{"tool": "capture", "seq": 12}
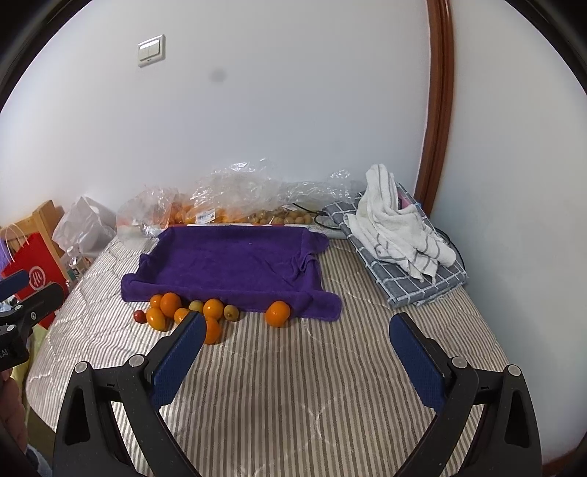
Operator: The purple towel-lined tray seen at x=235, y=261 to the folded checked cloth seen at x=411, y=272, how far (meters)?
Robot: 0.342 m
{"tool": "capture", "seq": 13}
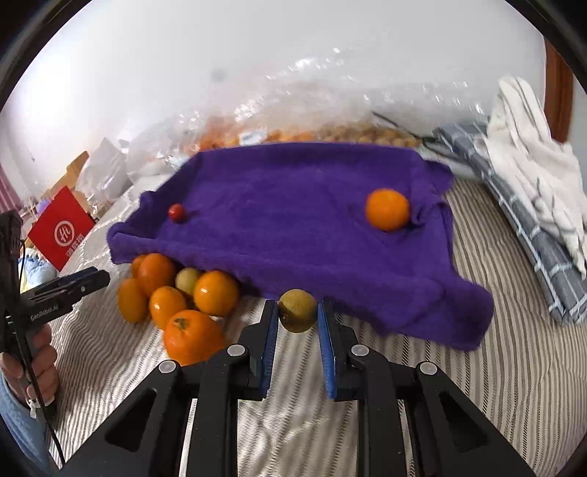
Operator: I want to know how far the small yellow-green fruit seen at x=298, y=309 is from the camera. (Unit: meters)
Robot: 0.111 m
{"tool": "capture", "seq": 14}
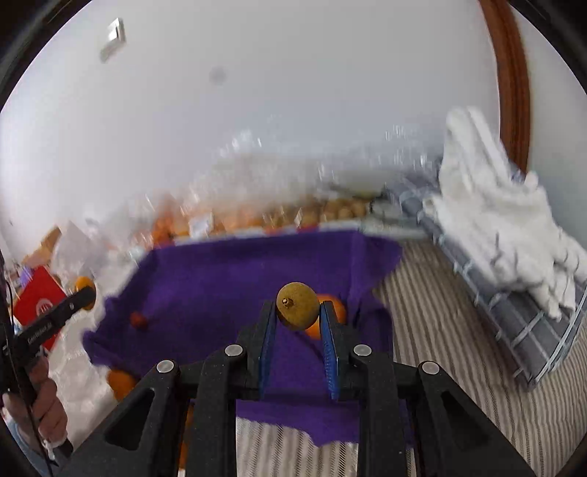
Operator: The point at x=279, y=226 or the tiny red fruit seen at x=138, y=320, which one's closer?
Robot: The tiny red fruit seen at x=138, y=320
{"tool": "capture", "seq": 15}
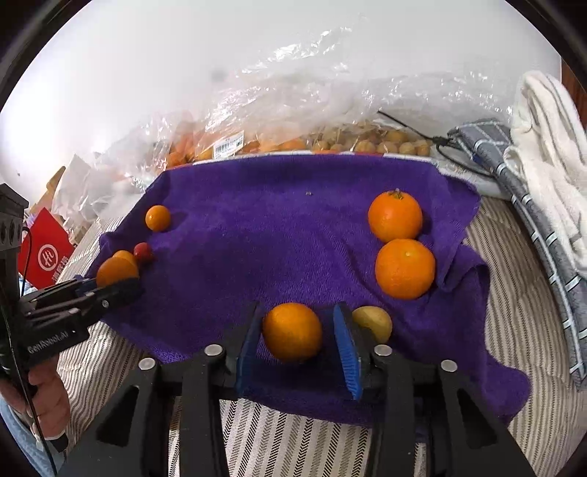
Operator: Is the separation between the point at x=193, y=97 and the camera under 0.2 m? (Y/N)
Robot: N
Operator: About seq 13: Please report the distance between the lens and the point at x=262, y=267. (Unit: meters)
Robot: 0.142 m
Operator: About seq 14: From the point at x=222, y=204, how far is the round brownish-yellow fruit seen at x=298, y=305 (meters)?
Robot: 0.308 m
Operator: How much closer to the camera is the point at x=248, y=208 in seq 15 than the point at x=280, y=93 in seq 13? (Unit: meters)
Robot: 0.110 m
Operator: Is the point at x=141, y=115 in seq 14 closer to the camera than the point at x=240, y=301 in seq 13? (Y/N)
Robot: N
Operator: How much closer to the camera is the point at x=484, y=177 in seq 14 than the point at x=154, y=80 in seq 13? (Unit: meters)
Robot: 0.202 m
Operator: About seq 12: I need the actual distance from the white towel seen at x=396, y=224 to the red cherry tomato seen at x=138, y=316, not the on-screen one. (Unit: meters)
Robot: 0.491 m
